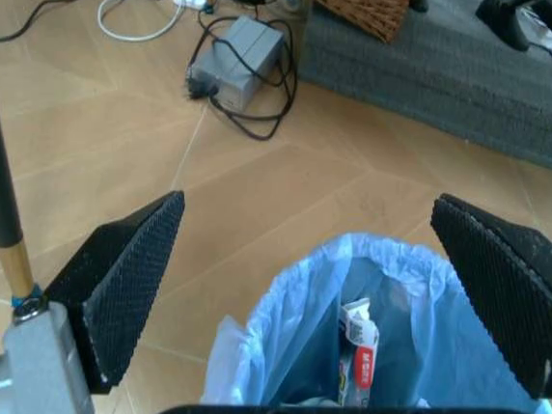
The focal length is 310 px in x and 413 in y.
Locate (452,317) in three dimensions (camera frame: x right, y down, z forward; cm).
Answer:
(15.0, 7.0, 26.3)

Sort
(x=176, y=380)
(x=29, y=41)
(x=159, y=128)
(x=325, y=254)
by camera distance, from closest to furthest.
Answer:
1. (x=325, y=254)
2. (x=176, y=380)
3. (x=159, y=128)
4. (x=29, y=41)

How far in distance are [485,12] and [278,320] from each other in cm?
115.4

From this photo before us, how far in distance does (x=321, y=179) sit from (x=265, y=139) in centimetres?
14.0

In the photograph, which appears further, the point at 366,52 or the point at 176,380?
the point at 366,52

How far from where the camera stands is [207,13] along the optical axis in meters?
0.924

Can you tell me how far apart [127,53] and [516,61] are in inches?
41.91

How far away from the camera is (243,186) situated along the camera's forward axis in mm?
605

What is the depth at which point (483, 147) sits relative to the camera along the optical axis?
81.3cm

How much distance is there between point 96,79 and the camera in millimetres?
695

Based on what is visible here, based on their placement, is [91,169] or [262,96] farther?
[262,96]

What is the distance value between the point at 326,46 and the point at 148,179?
485 mm

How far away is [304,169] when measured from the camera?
0.657 meters

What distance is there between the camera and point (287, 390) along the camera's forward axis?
0.344 m

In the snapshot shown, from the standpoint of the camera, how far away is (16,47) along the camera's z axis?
2.310 feet

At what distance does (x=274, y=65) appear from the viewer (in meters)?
0.825

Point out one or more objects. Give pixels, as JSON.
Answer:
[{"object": "bin", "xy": [372, 322]}]

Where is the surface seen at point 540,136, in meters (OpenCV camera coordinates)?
(0.679, -0.136, 0.774)
